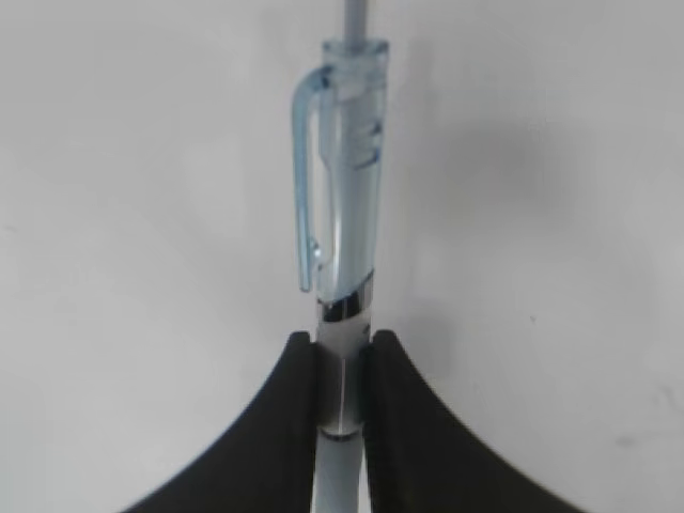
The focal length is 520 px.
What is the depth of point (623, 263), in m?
0.152
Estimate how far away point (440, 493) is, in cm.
6.2
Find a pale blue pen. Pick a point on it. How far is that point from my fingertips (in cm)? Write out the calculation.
Where the fingertips would meet: at (339, 346), depth ≈ 12.1 cm
Pale blue pen: at (340, 337), depth ≈ 10.7 cm
Ahead = object depth − fingertip depth = 10.7 − 12.1 = -1.4 cm
Right of the fingertips ≈ 0.0 cm
Down from the fingertips ≈ -0.5 cm
Straight-line distance = √(ahead² + right² + down²) = √((-1.4)² + 0.0² + (-0.5)²) = 1.5 cm
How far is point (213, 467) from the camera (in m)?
0.069
